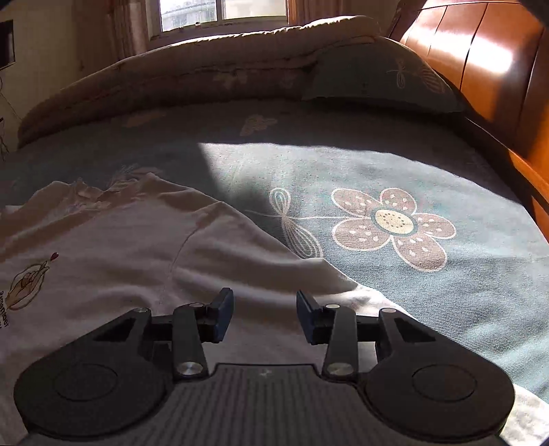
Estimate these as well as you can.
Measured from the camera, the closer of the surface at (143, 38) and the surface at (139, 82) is the surface at (139, 82).
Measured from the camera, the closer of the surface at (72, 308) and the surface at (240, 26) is the surface at (72, 308).
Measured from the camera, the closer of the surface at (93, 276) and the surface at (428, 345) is the surface at (428, 345).
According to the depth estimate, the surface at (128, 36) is 157.9 cm from the camera.
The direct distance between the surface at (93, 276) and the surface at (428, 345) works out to 27.5 cm.
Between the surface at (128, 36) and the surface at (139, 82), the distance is 176.9 cm.
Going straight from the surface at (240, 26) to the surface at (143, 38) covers 95.0 cm.
